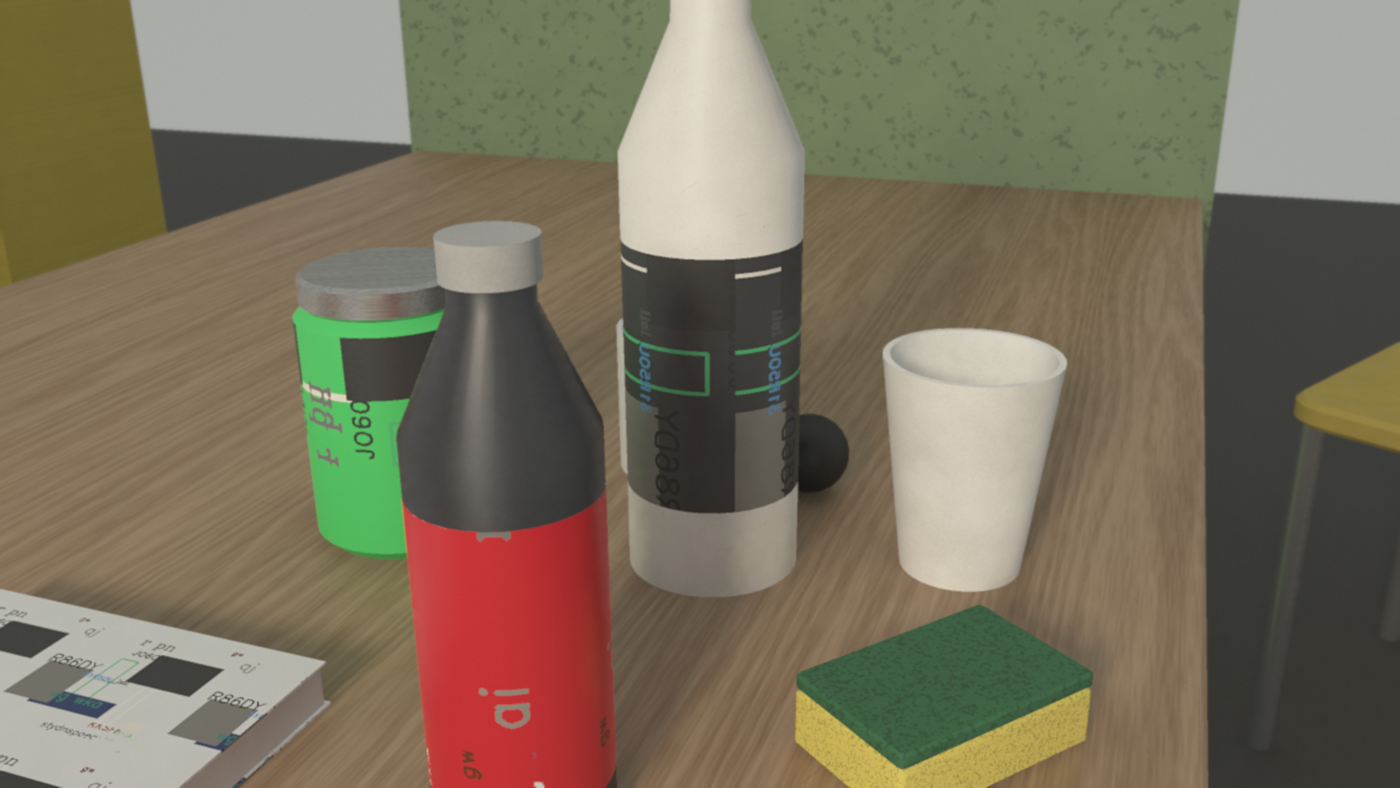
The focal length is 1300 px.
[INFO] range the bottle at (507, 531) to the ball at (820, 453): 29.3 centimeters
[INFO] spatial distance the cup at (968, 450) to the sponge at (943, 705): 13.0 centimeters
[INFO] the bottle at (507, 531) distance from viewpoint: 36.5 centimeters
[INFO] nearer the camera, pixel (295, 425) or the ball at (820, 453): the ball at (820, 453)
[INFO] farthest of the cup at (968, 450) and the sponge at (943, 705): the cup
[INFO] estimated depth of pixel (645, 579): 57.4 centimeters
